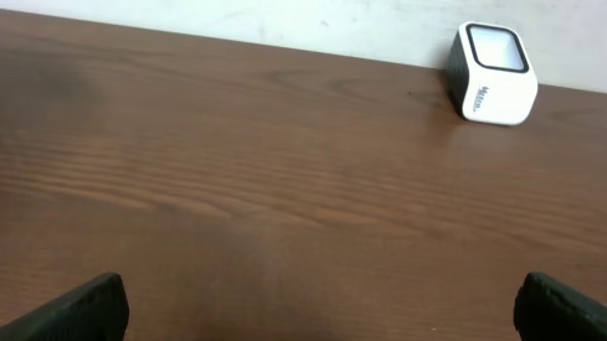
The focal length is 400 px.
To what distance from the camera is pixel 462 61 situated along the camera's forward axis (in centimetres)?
46.5

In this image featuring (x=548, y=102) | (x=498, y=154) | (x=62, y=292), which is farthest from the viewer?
(x=548, y=102)

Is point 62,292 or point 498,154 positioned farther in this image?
point 498,154

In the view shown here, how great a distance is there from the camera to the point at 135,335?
9.15 inches

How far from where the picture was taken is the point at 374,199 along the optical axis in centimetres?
34.6

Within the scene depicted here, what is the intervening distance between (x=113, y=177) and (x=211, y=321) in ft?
0.488

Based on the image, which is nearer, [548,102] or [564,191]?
[564,191]

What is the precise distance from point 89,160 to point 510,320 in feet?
1.115

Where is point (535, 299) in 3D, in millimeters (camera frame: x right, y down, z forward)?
(48, 27, 82)

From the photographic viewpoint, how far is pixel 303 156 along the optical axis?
0.376 m

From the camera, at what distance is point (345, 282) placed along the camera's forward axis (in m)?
0.278

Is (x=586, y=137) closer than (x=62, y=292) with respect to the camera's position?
No

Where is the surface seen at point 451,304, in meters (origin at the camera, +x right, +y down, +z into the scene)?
(0.102, 0.092, 0.276)

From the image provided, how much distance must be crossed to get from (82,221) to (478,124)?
0.415 m

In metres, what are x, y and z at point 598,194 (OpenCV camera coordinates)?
(0.302, 0.024, 0.398)

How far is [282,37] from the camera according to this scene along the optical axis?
1.780ft

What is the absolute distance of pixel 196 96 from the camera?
0.427 metres

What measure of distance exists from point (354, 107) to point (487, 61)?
16.3cm

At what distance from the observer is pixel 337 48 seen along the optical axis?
55.2 cm

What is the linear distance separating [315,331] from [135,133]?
0.239 m

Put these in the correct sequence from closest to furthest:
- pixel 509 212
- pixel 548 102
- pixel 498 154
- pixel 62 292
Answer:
1. pixel 62 292
2. pixel 509 212
3. pixel 498 154
4. pixel 548 102

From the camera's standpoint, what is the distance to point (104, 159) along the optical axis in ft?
1.103

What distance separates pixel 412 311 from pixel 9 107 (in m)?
0.385
